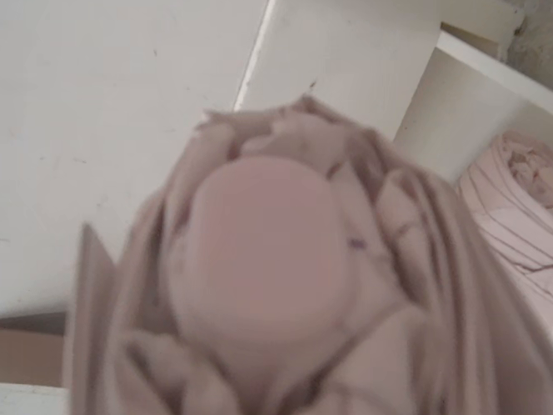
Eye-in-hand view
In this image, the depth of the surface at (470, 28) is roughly 8.9 in.
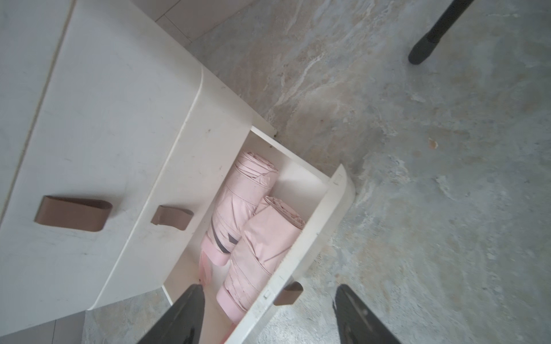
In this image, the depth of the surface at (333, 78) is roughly 10.5 in.
